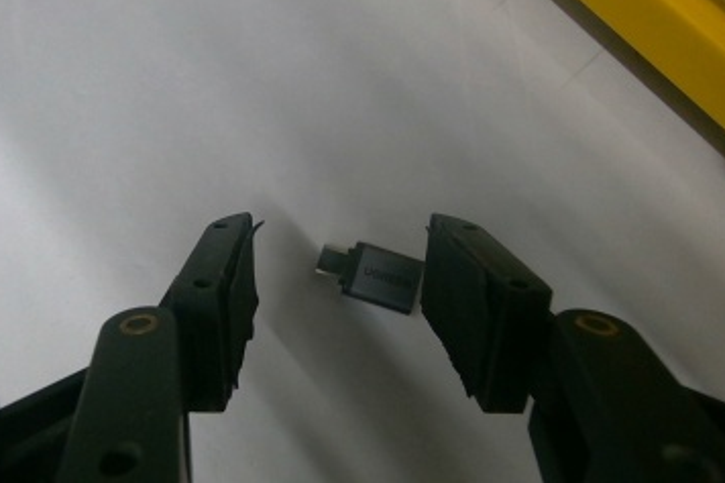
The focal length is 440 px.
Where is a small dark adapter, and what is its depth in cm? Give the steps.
Location: (381, 276)
Opposite edges: (320, 257), (419, 289)
Size in pixels = √((419 - 320)² + (289 - 257)²) = 104 px
True size ≈ 2.7 cm
Distance = focal length × true size / size in pixels = 440 × 2.7 / 104 = 11.4 cm
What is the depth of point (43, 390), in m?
0.064
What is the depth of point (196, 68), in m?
0.134
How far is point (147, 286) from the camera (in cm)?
12.3
